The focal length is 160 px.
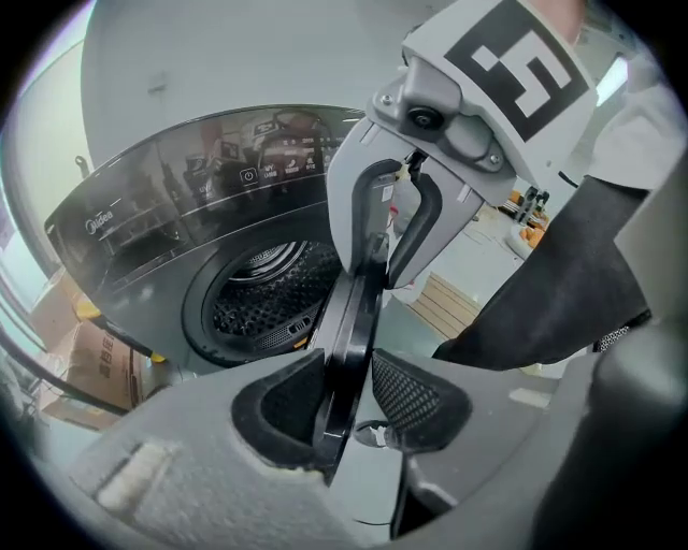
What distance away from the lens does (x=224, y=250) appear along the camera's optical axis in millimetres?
195

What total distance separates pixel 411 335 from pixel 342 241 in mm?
882

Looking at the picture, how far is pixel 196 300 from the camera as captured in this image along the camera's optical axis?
0.206 metres

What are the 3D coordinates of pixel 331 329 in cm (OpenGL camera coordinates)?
(-1.0, -4.1, -11.3)

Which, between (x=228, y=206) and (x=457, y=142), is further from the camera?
(x=228, y=206)

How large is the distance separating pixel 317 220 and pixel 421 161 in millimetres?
210

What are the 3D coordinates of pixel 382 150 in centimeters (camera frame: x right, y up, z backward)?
(2.4, 7.8, -8.9)

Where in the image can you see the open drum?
(264, 289)

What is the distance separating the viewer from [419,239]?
0.375ft

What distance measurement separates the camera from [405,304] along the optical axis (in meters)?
0.975

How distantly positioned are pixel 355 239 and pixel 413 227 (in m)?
0.048

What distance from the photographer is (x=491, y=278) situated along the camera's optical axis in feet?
4.250

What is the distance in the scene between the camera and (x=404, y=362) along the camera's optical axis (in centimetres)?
7.8

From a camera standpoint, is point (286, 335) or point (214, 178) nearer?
point (214, 178)

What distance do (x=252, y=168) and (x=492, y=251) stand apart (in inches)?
98.57

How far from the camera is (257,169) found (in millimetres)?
162

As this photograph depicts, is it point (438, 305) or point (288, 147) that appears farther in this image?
point (438, 305)

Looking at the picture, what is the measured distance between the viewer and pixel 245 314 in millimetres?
418
